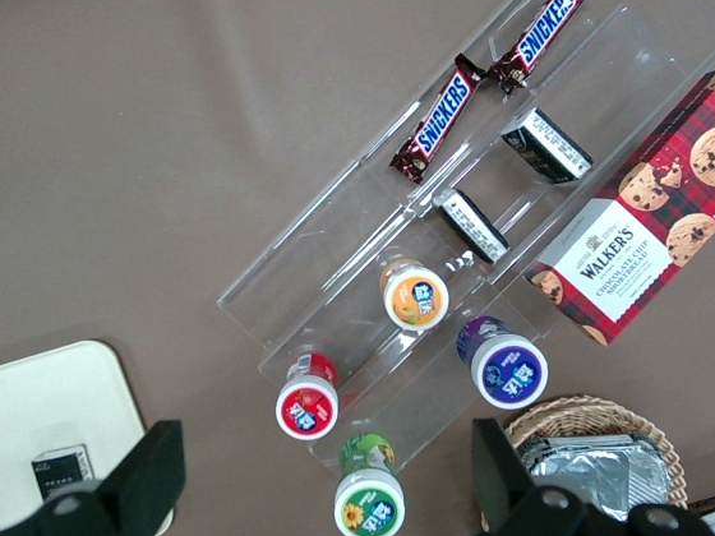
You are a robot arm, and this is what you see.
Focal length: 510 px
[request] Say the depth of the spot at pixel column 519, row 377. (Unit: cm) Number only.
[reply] 37.8
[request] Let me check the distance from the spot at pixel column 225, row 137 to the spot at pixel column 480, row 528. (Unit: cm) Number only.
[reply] 55.5
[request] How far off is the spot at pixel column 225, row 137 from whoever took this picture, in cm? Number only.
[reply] 56.0
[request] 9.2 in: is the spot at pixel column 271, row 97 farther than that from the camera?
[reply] yes
